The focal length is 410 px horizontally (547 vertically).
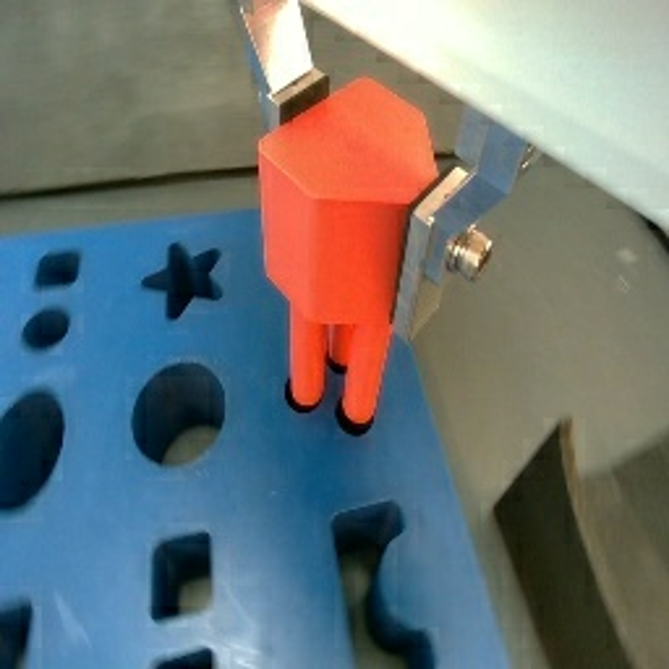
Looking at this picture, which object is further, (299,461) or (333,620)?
(299,461)

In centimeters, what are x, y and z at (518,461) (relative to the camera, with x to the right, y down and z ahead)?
(11.8, 5.7, 25.1)

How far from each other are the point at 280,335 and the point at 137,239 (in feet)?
0.339

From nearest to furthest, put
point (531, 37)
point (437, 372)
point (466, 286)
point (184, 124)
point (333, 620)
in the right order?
point (531, 37)
point (333, 620)
point (437, 372)
point (466, 286)
point (184, 124)

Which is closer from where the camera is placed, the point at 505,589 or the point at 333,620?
the point at 333,620

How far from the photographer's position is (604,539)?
0.225 meters

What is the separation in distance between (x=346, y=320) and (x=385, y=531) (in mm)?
98

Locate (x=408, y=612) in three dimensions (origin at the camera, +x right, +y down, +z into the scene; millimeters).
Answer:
(32, 81, 160)

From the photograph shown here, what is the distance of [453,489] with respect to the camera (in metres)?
0.185

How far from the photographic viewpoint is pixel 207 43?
33.2cm

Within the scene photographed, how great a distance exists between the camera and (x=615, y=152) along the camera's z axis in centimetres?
6.3

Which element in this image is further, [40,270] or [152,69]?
[152,69]

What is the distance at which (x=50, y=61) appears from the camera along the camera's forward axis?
312mm

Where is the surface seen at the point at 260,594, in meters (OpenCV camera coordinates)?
(-0.026, 0.075, 0.159)

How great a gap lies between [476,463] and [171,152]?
295mm

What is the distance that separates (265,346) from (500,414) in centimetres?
15.7

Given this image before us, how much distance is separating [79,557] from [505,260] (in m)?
0.322

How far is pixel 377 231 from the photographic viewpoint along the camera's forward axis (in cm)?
11.8

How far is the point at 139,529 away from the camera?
16.7 centimetres

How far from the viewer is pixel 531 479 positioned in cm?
20.0

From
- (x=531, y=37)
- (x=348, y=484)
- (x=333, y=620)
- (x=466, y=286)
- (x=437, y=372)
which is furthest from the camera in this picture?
(x=466, y=286)

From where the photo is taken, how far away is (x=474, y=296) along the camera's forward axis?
1.026 ft

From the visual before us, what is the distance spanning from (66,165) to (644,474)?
0.433m
